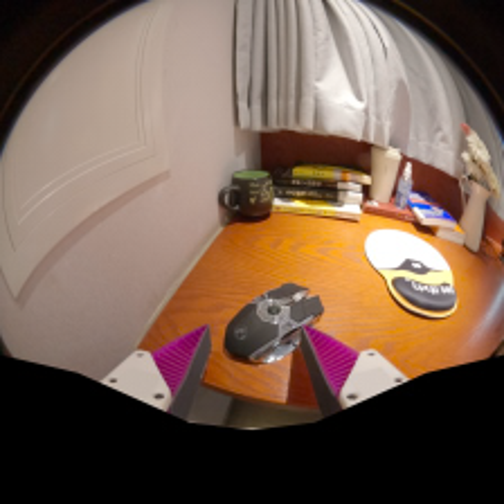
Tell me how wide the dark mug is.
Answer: About 0.105 m.
